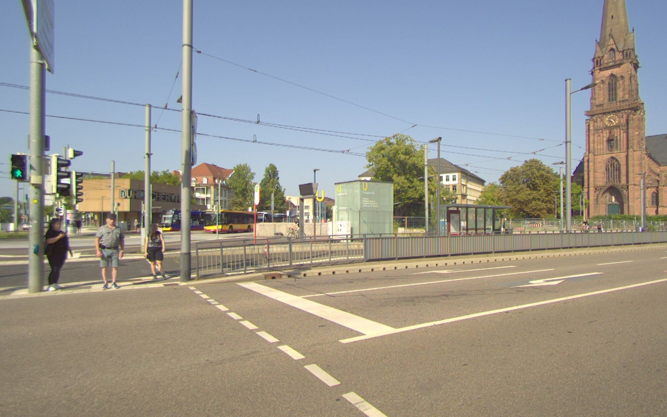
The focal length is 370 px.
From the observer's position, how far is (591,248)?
20.5 m

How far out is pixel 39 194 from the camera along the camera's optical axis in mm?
8449

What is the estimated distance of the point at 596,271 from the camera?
10.8m

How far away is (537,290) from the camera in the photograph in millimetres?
7649

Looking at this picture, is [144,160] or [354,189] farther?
[354,189]

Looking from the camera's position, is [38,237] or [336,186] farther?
[336,186]

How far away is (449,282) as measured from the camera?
345 inches

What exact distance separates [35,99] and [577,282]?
12933 millimetres

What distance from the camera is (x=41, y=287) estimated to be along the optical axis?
27.3 ft

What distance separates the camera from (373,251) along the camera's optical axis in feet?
43.3

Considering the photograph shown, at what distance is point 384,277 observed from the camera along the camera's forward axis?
32.3ft

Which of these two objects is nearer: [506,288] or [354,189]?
[506,288]

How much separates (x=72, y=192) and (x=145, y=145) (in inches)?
164

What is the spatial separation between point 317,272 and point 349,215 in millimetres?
15955

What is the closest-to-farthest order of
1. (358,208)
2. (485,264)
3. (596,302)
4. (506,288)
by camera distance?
(596,302), (506,288), (485,264), (358,208)

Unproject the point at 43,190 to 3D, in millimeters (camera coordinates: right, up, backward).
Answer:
(-6595, 401, -8437)

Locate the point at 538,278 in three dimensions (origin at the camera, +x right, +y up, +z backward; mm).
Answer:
(5069, -1675, -9300)

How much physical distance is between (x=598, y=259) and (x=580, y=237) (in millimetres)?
7168

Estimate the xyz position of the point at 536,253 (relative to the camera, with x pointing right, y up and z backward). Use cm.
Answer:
(953, -204, -1767)

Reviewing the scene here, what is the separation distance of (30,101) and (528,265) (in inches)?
573

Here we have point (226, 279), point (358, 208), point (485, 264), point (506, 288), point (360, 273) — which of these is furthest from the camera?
point (358, 208)

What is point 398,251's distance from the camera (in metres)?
13.9

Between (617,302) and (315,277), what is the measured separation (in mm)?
6433
